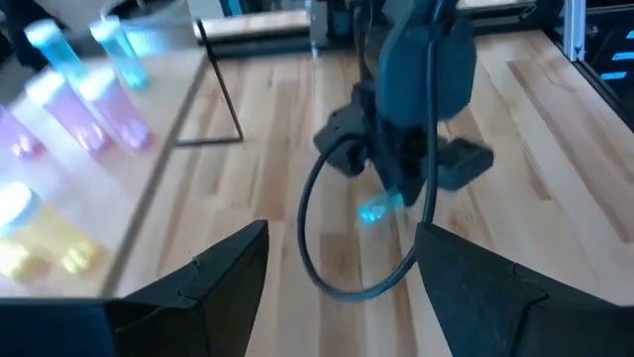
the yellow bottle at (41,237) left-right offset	Left: 7 inches.
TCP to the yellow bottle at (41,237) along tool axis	2 inches.
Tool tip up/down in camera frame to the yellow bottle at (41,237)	Down.
